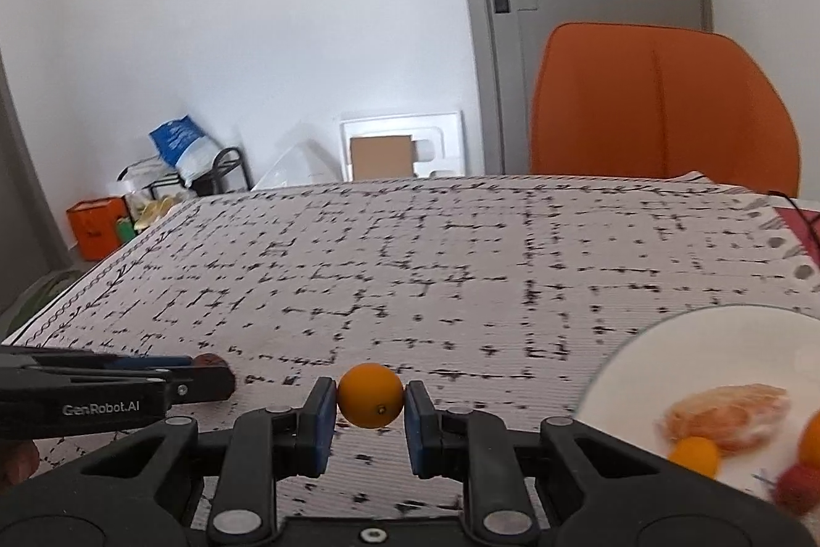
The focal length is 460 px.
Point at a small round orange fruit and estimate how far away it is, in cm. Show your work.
Position in the image: (370, 395)
Opposite edges: (370, 363), (370, 429)
Apparent size = 429 - 363 = 66 px
Actual size ≈ 1.9 cm
Depth = focal length × actual size / apparent size = 460 × 1.9 / 66 = 13.2 cm
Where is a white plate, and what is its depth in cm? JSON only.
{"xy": [638, 360], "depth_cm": 17.3}
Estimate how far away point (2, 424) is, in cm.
11.9
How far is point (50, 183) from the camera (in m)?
2.297
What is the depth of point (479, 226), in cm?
36.4
